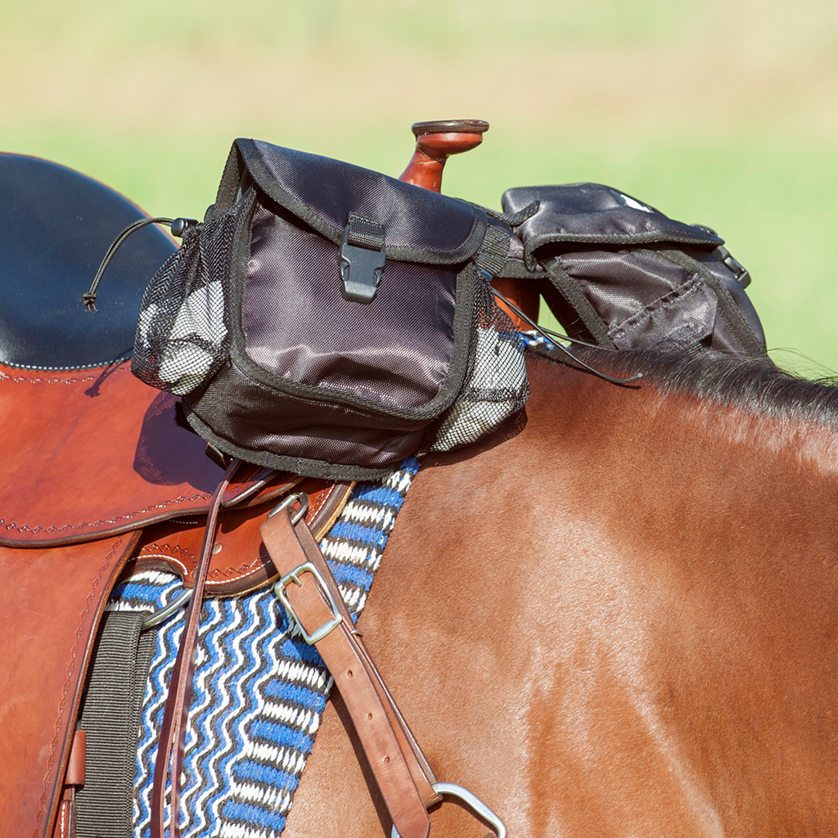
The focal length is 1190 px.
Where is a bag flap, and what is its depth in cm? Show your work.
Position in the image: (362, 197)
Edges: (229, 162), (480, 242)
Size in pixels = √((480 - 229)² + (242 - 162)²) = 263 px
Actual size ≈ 18.9 cm
Depth = focal length · actual size / size in pixels = 1190 · 18.9 / 263 = 85.5 cm
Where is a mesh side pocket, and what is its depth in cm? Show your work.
Position in the image: (186, 312)
Edges: (164, 389), (230, 209)
Size in pixels = √((230 - 164)² + (389 - 209)²) = 192 px
Actual size ≈ 13.4 cm
Depth = focal length · actual size / size in pixels = 1190 · 13.4 / 192 = 83.1 cm
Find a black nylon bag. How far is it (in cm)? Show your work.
Position in the image: (326, 317)
Edges: (146, 297), (518, 340)
Size in pixels = √((518 - 146)² + (340 - 297)²) = 374 px
Actual size ≈ 26.3 cm
Depth = focal length · actual size / size in pixels = 1190 · 26.3 / 374 = 83.7 cm
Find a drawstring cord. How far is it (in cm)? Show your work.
Position in the image: (564, 349)
Edges: (488, 287), (631, 383)
Size in pixels = √((631 - 488)² + (383 - 287)²) = 172 px
Actual size ≈ 13.8 cm
Depth = focal length · actual size / size in pixels = 1190 · 13.8 / 172 = 95.5 cm
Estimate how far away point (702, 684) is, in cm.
83.4
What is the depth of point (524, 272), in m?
1.007
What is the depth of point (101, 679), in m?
0.899
